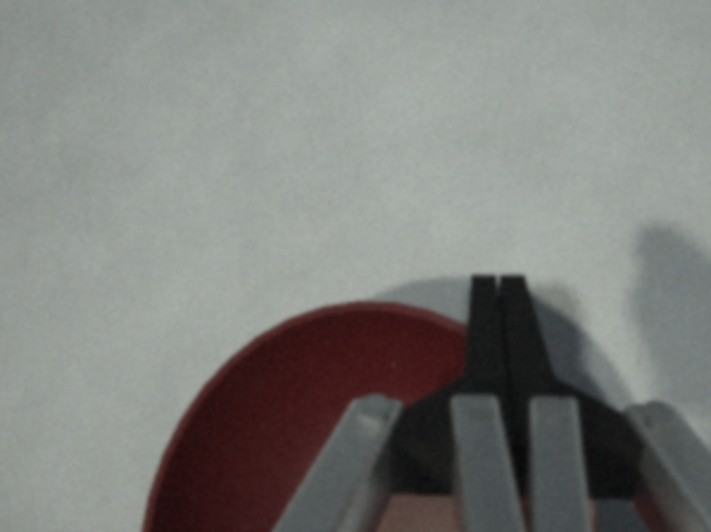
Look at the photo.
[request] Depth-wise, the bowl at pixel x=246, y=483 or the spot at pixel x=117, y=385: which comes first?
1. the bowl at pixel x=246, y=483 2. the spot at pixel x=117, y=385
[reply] 1. the bowl at pixel x=246, y=483
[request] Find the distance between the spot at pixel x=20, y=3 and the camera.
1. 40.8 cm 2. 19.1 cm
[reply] 1. 40.8 cm
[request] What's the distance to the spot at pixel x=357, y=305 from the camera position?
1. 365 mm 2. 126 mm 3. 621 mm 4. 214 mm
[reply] 4. 214 mm
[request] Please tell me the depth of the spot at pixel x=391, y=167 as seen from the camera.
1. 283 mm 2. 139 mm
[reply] 1. 283 mm
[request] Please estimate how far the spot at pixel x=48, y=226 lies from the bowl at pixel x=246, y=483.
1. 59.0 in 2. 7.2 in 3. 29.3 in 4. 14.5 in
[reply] 2. 7.2 in
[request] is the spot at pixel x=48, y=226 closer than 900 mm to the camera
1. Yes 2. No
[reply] 1. Yes
